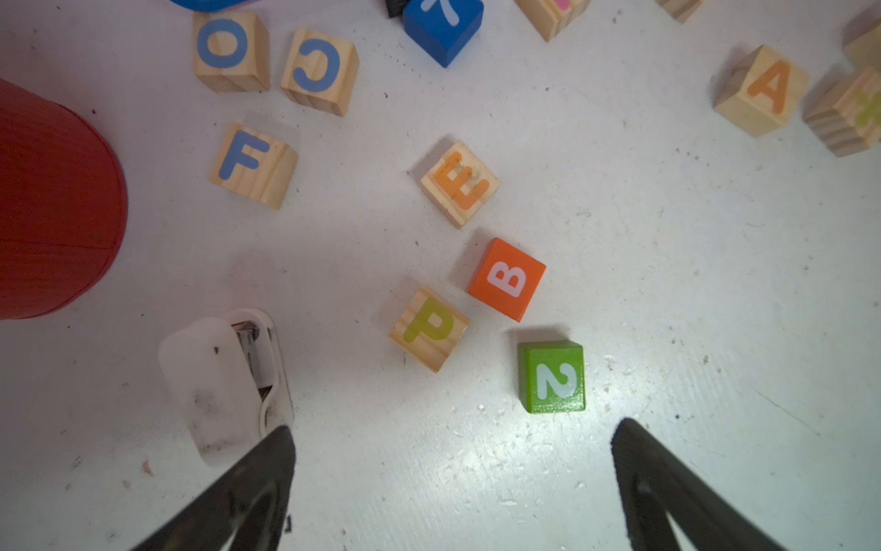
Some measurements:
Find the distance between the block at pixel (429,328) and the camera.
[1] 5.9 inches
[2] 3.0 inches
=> 1
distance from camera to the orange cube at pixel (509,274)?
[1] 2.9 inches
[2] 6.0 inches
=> 2
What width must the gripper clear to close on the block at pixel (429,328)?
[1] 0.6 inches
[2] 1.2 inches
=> 2
